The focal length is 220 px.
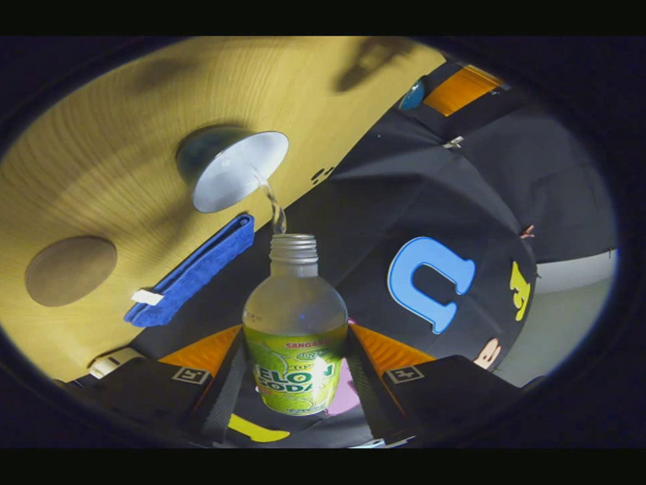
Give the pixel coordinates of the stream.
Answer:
(276,207)

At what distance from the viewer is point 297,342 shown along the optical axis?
0.347ft

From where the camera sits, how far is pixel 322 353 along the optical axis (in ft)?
0.361

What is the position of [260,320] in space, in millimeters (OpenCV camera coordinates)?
(-33, 49, 107)

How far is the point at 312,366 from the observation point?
0.110 metres

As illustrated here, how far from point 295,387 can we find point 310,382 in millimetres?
12

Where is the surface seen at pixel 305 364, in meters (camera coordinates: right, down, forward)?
(-0.008, 0.082, 0.109)

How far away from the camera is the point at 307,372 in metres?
0.110

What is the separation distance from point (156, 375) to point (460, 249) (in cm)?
73.3

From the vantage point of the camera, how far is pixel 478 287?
56.3 centimetres

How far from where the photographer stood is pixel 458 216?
0.595 metres

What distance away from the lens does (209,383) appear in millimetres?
64

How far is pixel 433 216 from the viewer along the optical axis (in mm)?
588

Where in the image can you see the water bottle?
(295, 323)
